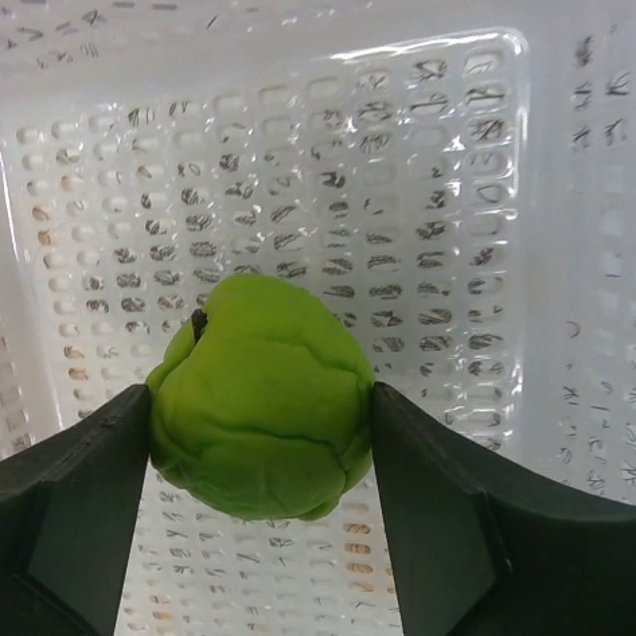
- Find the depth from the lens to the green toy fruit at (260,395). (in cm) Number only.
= 13.0
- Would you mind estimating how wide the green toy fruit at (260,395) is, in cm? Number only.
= 5.7
